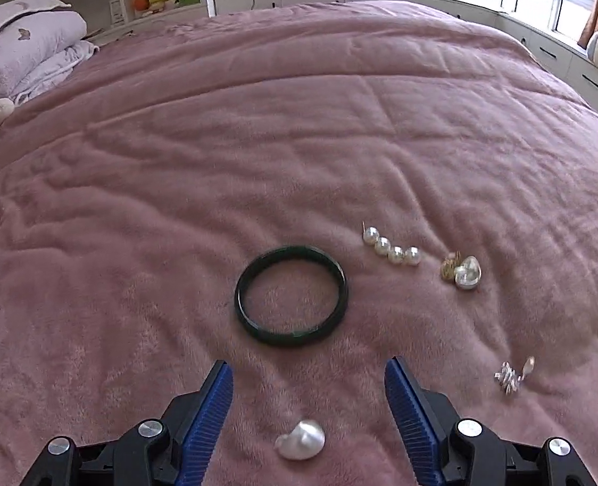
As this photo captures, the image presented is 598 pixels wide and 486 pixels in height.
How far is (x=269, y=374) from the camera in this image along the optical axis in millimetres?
172

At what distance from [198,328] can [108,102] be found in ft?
1.646

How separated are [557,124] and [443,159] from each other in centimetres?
30.4

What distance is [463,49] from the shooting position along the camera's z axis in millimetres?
548

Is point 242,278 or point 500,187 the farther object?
point 500,187

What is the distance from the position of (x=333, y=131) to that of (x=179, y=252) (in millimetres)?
207

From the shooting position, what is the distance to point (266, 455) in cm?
14.1

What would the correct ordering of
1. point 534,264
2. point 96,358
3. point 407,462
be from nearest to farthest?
point 407,462 < point 96,358 < point 534,264

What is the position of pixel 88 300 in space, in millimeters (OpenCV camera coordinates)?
(-167, 40, 217)

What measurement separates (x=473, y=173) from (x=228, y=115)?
0.958 ft

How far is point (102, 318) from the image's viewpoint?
0.203 metres

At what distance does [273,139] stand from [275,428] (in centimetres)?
28.1

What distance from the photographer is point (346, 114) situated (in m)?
0.366

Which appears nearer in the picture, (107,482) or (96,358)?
(107,482)

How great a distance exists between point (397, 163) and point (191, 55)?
0.511 meters

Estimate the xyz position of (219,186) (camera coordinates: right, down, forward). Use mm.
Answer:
(-73, -54, 296)

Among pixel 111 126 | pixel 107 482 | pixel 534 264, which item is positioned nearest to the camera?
pixel 107 482

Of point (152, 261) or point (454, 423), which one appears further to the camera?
point (152, 261)

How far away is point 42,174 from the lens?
15.02 inches

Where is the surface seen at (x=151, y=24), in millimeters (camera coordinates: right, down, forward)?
(-657, -1011, 1124)

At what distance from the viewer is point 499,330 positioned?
0.590ft

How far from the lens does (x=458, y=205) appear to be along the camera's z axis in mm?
251

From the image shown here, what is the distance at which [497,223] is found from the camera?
0.235m
